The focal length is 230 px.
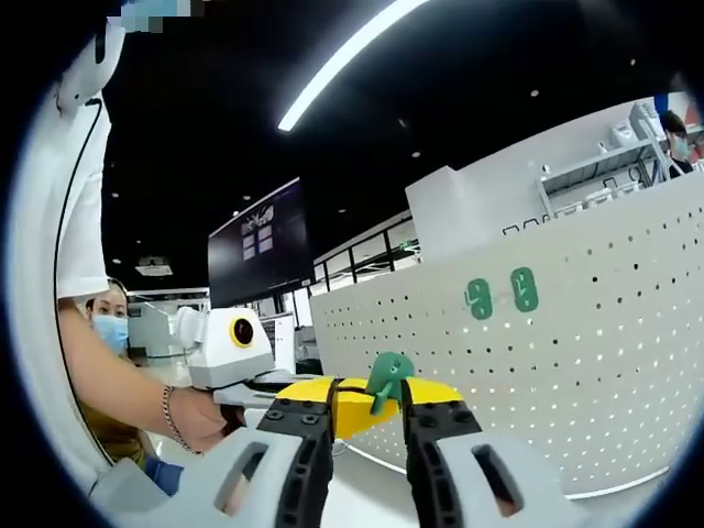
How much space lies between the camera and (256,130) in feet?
5.981

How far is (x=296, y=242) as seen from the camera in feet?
2.204

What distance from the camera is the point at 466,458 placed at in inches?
1.81

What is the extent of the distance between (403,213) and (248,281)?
11.247 ft

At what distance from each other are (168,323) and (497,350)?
694.5 cm

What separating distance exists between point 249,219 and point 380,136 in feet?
6.921

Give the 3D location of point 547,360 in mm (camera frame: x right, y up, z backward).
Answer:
(186, -92, -169)

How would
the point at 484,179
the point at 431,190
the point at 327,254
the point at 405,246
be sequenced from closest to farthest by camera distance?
the point at 484,179, the point at 431,190, the point at 405,246, the point at 327,254

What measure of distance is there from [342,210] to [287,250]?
125.10 inches

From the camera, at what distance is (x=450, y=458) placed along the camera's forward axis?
48 millimetres

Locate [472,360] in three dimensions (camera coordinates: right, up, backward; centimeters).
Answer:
(12.5, -10.5, -23.6)

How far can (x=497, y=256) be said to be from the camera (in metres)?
0.215

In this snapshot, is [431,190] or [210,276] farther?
[431,190]

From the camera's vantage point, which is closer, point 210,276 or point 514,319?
point 514,319

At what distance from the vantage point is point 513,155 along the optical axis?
2.096 metres

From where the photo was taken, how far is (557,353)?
16.2 centimetres

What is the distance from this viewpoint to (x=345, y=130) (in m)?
2.169

